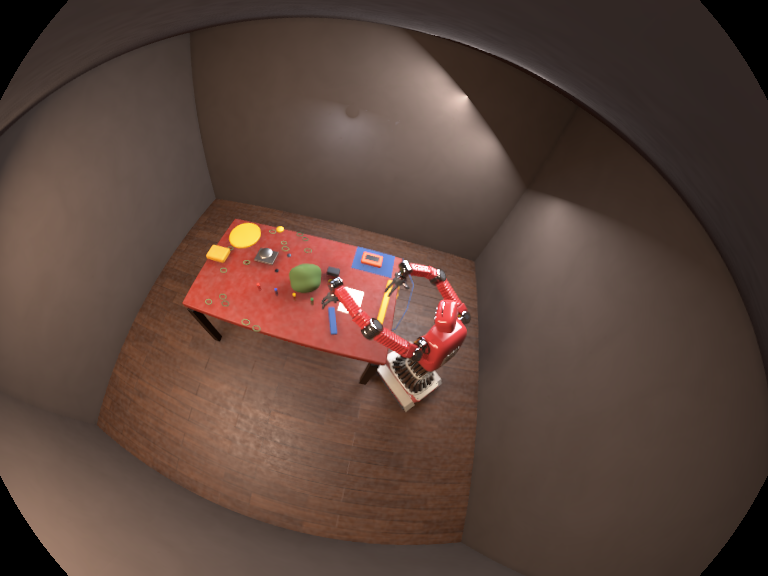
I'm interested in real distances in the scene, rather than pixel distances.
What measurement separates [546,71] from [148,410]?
3637 mm

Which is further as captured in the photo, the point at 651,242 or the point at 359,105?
the point at 359,105

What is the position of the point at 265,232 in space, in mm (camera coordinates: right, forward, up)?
(-1091, 2163, 511)

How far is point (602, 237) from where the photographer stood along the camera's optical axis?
1.321m

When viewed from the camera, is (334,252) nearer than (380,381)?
Yes

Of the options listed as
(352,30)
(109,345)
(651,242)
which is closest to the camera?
(651,242)

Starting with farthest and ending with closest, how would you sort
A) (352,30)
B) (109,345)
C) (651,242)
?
(109,345) → (352,30) → (651,242)

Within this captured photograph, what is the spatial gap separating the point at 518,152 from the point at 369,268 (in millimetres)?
1947

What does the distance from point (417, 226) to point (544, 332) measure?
2070mm

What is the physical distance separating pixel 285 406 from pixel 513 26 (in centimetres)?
261.2

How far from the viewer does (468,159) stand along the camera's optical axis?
2.363m

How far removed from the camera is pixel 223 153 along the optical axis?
2.592 m

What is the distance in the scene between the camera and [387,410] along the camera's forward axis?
227.5 cm

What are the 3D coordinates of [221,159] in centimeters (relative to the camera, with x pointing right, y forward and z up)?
(-217.6, 267.0, 172.1)

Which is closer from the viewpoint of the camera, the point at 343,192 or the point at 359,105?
the point at 359,105

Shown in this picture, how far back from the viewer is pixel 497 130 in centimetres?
202.0

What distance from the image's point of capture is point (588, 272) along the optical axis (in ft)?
4.686

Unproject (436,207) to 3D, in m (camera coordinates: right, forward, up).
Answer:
(0.634, 2.965, 0.973)

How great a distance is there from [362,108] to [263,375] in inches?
108.57

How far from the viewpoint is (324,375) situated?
2.335 meters

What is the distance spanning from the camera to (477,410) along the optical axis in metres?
2.424

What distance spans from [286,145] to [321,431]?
9.919 ft

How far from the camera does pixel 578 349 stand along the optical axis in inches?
54.01
